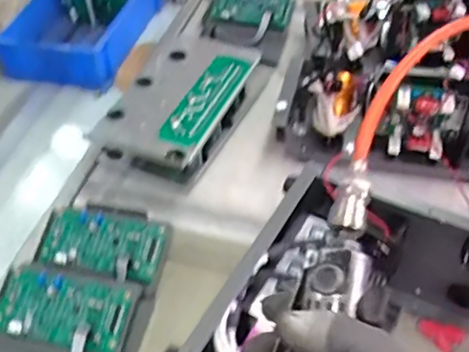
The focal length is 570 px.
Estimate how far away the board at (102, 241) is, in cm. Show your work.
Edge pixels: (45, 231), (162, 256)
Physical size: about 14.1 cm
Size in pixels = sqrt((162 - 45)^2 + (256 - 231)^2) = 120 px
Depth = focal length * physical size / size in pixels = 570 * 14.1 / 120 = 67.0 cm
